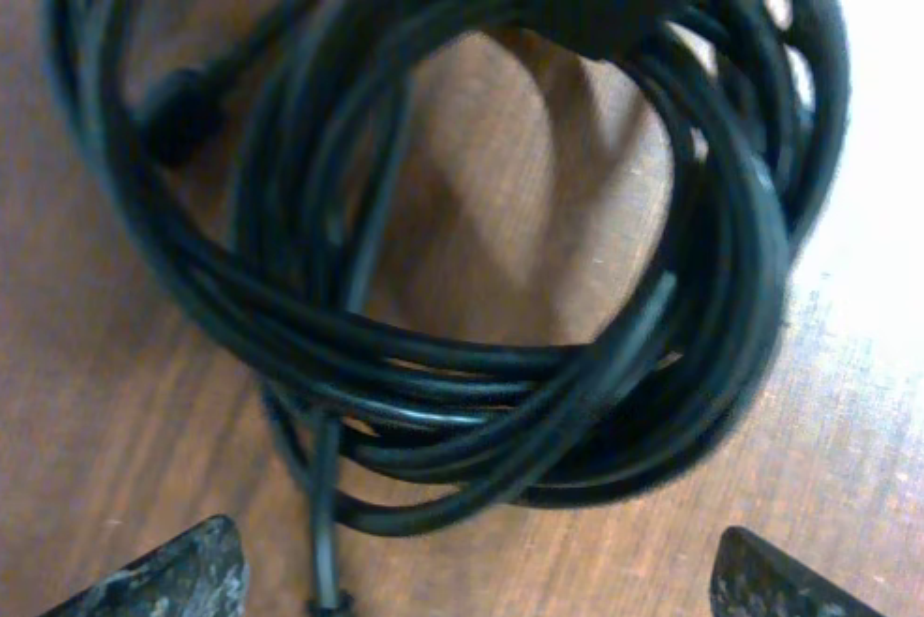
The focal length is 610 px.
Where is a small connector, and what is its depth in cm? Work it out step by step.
Pixel: (178, 115)
Endpoints: (152, 89), (203, 141)
Size in pixels = sqrt((203 - 152)^2 + (141 - 89)^2) = 73 px
Actual size: about 1.7 cm
Distance from the camera = focal length * actual size / size in pixels = 610 * 1.7 / 73 = 14.2 cm
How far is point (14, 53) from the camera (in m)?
0.145
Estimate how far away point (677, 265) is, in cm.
10.3
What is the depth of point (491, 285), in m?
0.145
